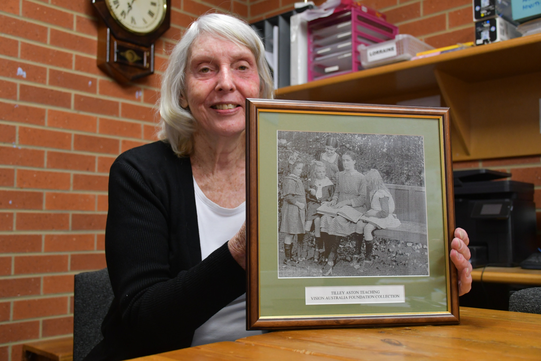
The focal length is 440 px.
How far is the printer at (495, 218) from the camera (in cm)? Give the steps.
Opposite edges: (495, 171), (495, 266)
True size ≈ 33.7 cm
Apparent size = 266 − 171 = 95 px
Distance = focal length × true size / apparent size = 440 × 33.7 / 95 = 156.1 cm
